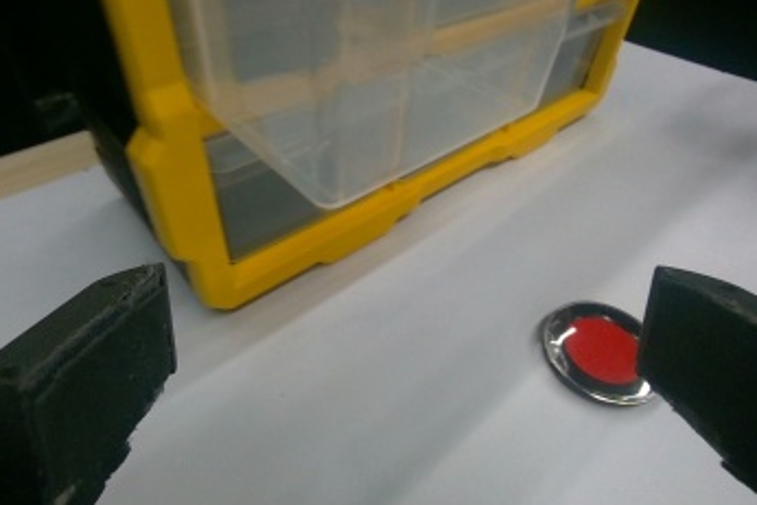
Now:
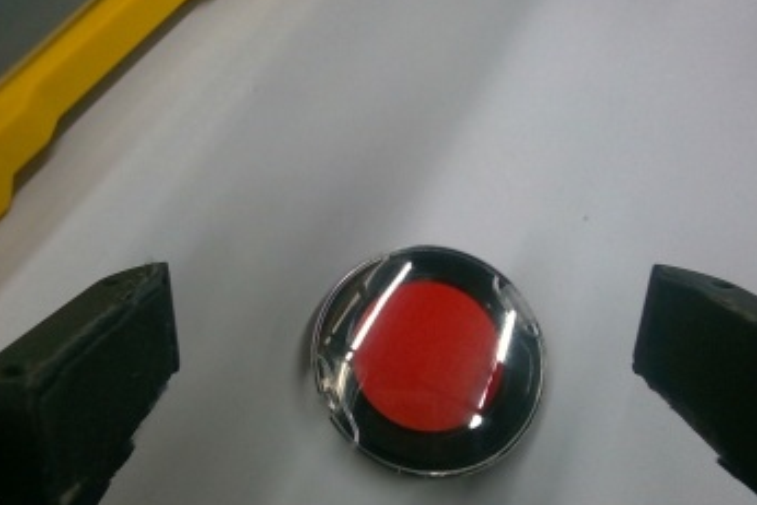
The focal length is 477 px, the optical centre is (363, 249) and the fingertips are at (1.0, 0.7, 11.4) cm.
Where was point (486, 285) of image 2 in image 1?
[636, 328]
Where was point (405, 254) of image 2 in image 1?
[594, 305]
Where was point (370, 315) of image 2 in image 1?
[576, 324]
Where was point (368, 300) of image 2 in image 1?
[575, 318]
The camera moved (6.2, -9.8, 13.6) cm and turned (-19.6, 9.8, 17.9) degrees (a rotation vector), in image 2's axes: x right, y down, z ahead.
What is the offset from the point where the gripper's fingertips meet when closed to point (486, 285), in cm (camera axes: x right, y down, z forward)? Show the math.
Match in image 1: (636, 328)
Lens distortion: small
Without the rotation = (636, 328) rotated by (19.6, -9.8, -17.9) degrees = (529, 94)
Disparity in y = 94 - 285 = -191 px
Pixels from centre = 94 - 249 = -155 px
Depth = (focal length * move down - pixels from centre * move ahead) / disparity = (477 * (-9.8) - (-155) * 13.6) / (-191) = (-4674.6 - (-2108)) / (-191) = -2566.6 / (-191) = 13.4 cm
Right of the camera = (x - centre x) * depth / focal length = (486 - 363) * 13.4 / 477 = 3.5 cm
Down from the camera = (y - centre y) * depth / focal length = (285 - 249) * 13.4 / 477 = 1.0 cm
Offset = (right, down, depth) - fingertips = (3.5, 1.0, 13.4) - (1.0, 0.7, 11.4) = (2.5, 0.3, 2.0) cm
Between the fingers? no
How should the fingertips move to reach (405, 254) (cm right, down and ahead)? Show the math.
Match in image 1: (594, 305)
Lens distortion: small
Without the rotation = (594, 305) rotated by (19.6, -9.8, -17.9) degrees = (489, 83)
Disparity in y = 83 - 254 = -171 px
Pixels from centre = 83 - 249 = -166 px
Depth = (focal length * move down - pixels from centre * move ahead) / disparity = (477 * (-9.8) - (-166) * 13.6) / (-171) = (-4674.6 - (-2257.6)) / (-171) = -2417 / (-171) = 14.1 cm
Right of the camera = (x - centre x) * depth / focal length = (405 - 363) * 14.1 / 477 = 1.2 cm
Down from the camera = (y - centre y) * depth / focal length = (254 - 249) * 14.1 / 477 = 0.1 cm
Offset = (right, down, depth) - fingertips = (1.2, 0.1, 14.1) - (1.0, 0.7, 11.4) = (0.2, -0.6, 2.7) cm
Between the fingers? no
